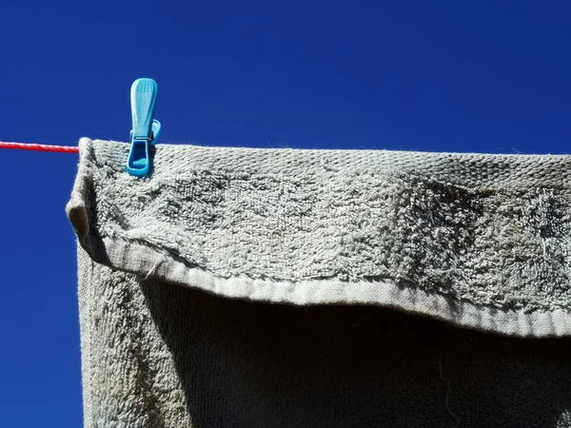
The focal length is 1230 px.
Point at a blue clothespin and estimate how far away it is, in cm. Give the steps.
Location: (143, 126)
Opposite edges: (139, 176), (146, 79)
Size in the image = √((146 − 139)² + (176 − 79)²) = 97 px
Real size ≈ 7.3 cm
Distance from the camera = focal length × real size ÷ size in the image = 1230 × 7.3 ÷ 97 = 92.6 cm
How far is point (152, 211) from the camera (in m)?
0.877
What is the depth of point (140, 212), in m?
0.876
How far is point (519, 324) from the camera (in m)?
0.897
